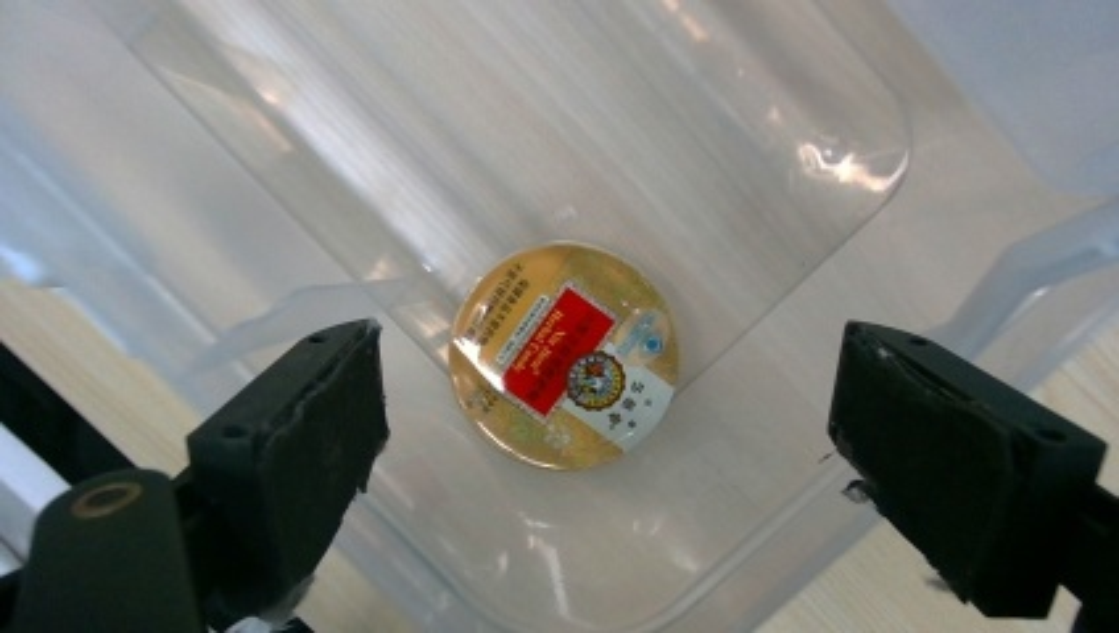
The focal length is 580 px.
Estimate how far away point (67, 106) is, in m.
0.190
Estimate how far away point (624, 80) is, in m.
0.190
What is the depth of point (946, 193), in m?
0.194
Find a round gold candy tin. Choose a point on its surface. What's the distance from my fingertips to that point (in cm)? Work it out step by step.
Where the fingertips would meet: pixel (603, 349), depth ≈ 11.2 cm
Round gold candy tin: pixel (566, 354), depth ≈ 16.9 cm
Forward = object depth - fingertip depth = 16.9 - 11.2 = 5.7 cm
Right of the fingertips ≈ -0.7 cm
Down from the fingertips ≈ 0.5 cm
Straight-line distance = √(forward² + right² + down²) = √(5.7² + (-0.7)² + 0.5²) = 5.8 cm
